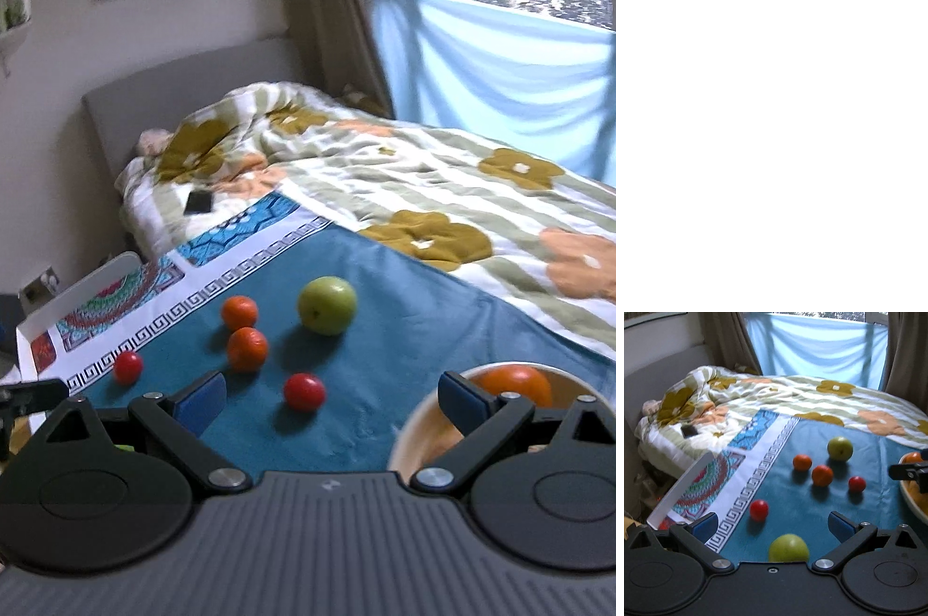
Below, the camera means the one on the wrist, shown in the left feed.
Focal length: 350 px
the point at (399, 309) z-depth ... 35 cm
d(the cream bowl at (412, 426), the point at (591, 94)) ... 148 cm
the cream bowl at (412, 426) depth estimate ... 22 cm
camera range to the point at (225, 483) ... 6 cm
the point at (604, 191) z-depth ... 76 cm
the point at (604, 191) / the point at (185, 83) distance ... 159 cm
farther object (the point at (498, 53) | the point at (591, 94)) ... the point at (498, 53)
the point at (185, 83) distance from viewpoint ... 116 cm
